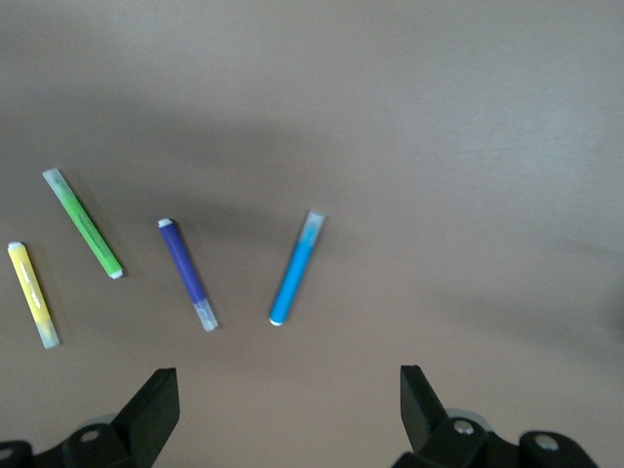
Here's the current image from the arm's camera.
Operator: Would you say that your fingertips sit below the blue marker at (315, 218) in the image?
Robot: Yes.
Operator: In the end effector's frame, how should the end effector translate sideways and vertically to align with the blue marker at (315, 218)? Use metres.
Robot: Move 0.014m to the right and 0.051m up.
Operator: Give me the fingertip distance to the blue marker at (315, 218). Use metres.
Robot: 0.232m from the fingertips.
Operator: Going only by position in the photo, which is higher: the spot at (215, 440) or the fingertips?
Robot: The fingertips are higher in the photo.
